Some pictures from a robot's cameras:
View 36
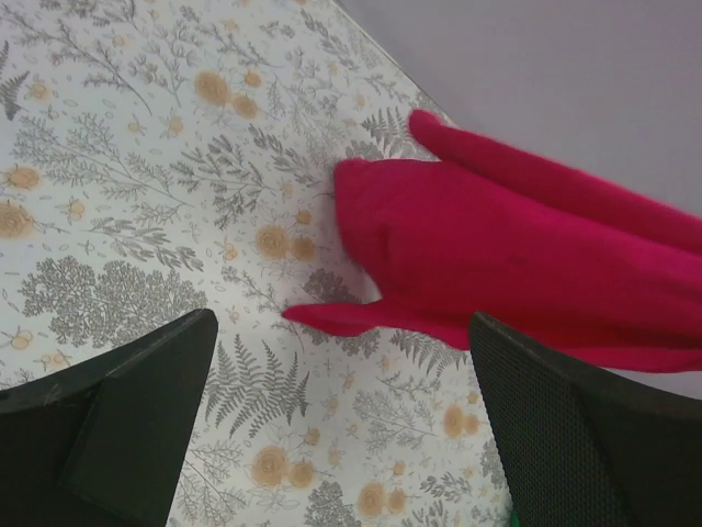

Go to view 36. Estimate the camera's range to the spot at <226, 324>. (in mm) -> 438 mm
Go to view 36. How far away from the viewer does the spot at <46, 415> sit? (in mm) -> 66 mm
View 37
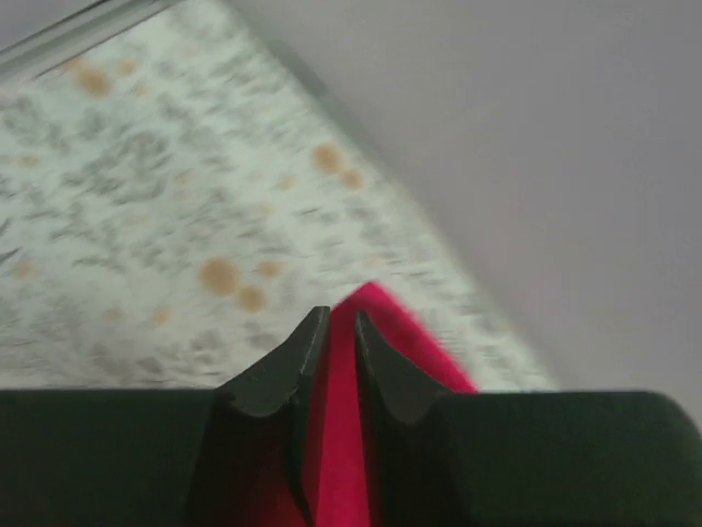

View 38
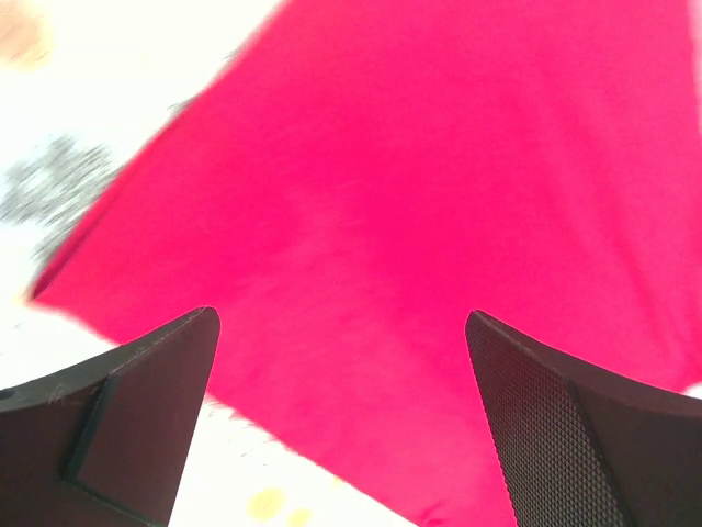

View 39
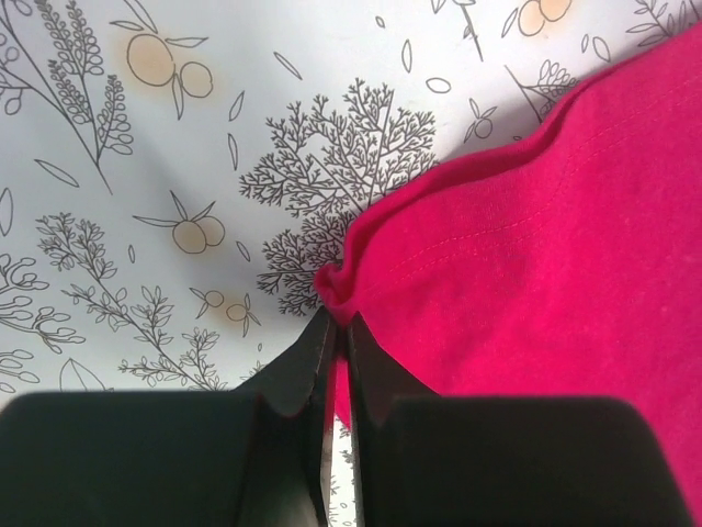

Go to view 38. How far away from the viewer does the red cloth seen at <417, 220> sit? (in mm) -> 288 mm
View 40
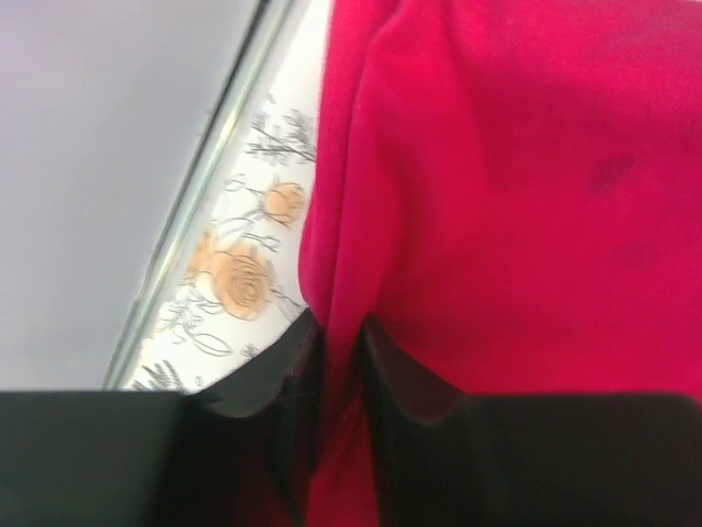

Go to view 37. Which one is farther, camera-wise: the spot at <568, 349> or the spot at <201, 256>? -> the spot at <568, 349>
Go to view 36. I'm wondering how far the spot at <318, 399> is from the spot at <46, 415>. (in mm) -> 440 mm
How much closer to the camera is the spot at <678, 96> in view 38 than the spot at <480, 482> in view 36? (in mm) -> 274 mm
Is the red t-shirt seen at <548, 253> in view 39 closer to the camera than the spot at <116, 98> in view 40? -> yes
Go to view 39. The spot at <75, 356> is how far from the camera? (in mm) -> 139 mm
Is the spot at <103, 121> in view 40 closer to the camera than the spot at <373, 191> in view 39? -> no
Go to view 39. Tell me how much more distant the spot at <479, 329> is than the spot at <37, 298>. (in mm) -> 38 mm
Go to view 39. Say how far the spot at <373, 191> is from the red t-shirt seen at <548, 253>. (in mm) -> 70 mm
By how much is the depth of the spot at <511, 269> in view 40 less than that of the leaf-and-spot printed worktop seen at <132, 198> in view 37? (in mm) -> 302 mm
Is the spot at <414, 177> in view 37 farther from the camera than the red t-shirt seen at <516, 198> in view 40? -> yes
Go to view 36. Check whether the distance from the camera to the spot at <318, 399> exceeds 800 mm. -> no
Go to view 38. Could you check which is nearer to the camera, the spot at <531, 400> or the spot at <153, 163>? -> the spot at <531, 400>
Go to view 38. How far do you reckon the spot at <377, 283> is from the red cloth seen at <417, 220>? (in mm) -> 50 mm
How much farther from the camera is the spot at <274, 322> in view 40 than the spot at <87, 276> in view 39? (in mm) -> 51 mm
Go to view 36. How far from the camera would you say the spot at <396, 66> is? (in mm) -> 663 mm
